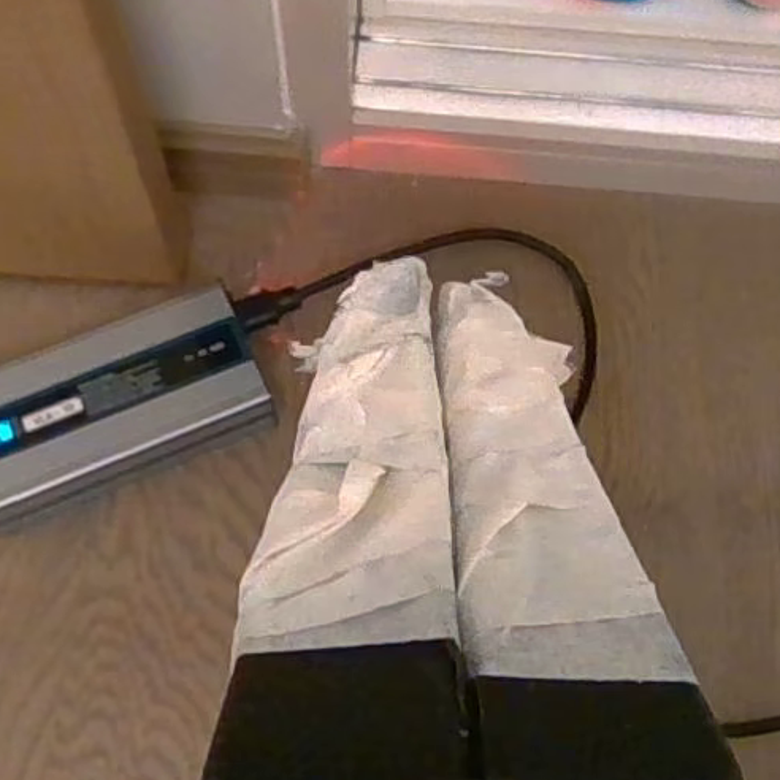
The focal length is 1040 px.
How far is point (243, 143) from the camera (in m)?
0.82
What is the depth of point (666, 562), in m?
0.72
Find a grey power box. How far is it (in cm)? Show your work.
Position in the image: (141, 392)
Edges: (76, 339), (128, 473)
Span in pixels = sqrt((128 - 76)^2 + (473 - 339)^2) = 144 px
Real span ≈ 10.6 cm
Distance = focal length * real span / span in pixels = 1040 * 10.6 / 144 = 76.6 cm
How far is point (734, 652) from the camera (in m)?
0.69
